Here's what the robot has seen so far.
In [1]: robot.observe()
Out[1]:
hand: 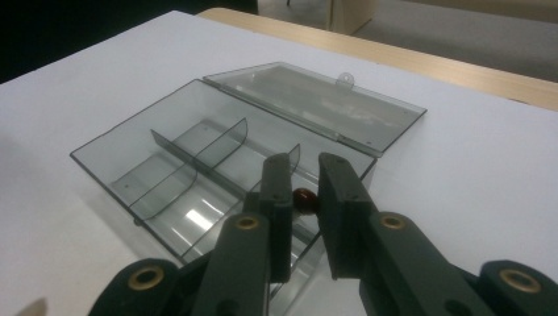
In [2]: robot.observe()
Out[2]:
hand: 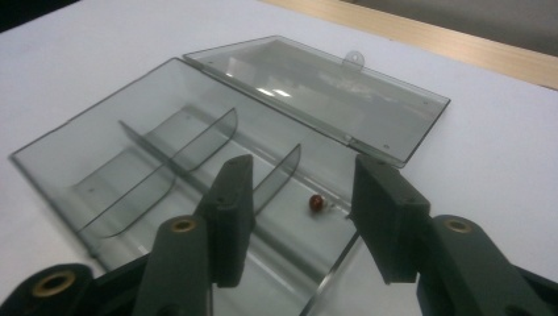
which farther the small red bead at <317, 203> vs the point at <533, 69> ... The point at <533, 69>.
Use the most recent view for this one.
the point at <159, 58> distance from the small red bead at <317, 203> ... 23 centimetres.
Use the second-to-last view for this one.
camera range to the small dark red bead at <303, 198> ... 10 centimetres.
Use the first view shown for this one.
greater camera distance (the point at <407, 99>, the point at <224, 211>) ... The point at <407, 99>.
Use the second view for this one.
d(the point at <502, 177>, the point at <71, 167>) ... 29 centimetres.
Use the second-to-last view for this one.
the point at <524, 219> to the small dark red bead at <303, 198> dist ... 19 centimetres.
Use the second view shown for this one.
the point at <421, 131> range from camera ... 22 centimetres.
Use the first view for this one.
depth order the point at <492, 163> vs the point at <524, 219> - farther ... The point at <492, 163>.
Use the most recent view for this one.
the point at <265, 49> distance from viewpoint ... 30 centimetres.
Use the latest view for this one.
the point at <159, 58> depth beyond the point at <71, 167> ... 10 centimetres.
